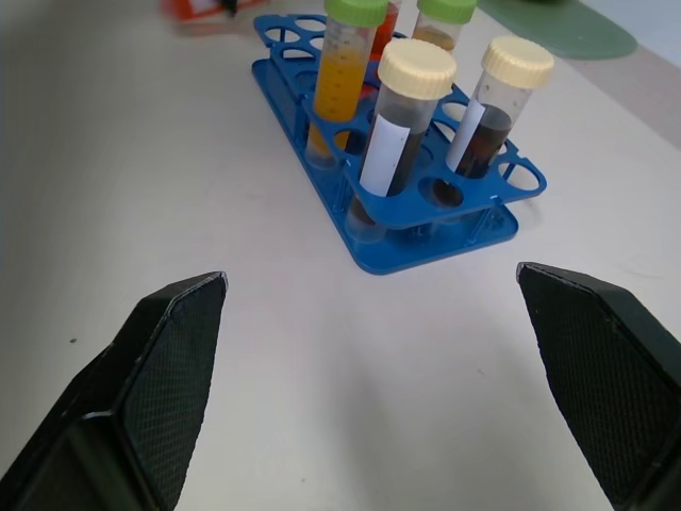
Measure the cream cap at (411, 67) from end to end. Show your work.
Physical size ~ 3.2 cm
Edges: (381, 60), (452, 78)
Apparent size = sqrt((452 - 381)**2 + (78 - 60)**2) = 73 px
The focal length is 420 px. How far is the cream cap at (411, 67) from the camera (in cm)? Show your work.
Distance from the camera = focal length * physical size / apparent size = 420 * 3.2 / 73 = 18.4 cm
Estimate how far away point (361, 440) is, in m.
0.194
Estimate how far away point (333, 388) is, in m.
0.207
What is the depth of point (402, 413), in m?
0.205
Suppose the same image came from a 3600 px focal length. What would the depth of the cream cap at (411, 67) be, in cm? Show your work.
Distance from the camera = focal length * physical size / apparent size = 3600 * 3.2 / 73 = 157.8 cm
